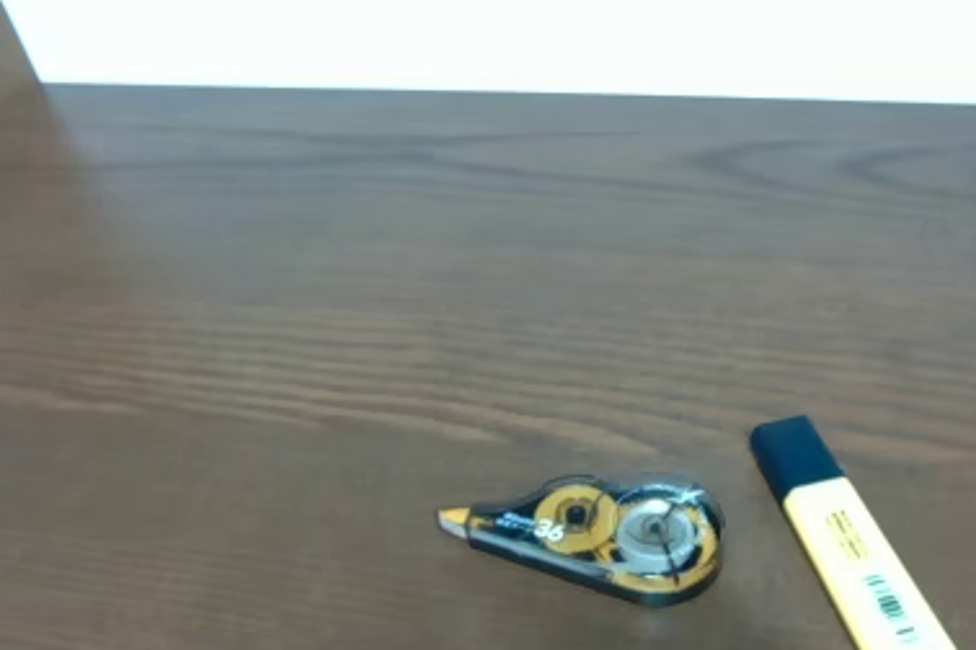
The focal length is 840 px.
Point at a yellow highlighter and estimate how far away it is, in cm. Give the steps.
Position in the image: (894, 628)
Opposite edges: (824, 584), (892, 546)
Apparent size = √((892 - 824)² + (584 - 546)²) = 78 px
Actual size ≈ 2.5 cm
Distance from the camera = focal length · actual size / apparent size = 840 · 2.5 / 78 = 26.9 cm
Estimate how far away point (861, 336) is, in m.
0.373
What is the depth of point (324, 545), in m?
0.295
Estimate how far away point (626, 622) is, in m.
0.269
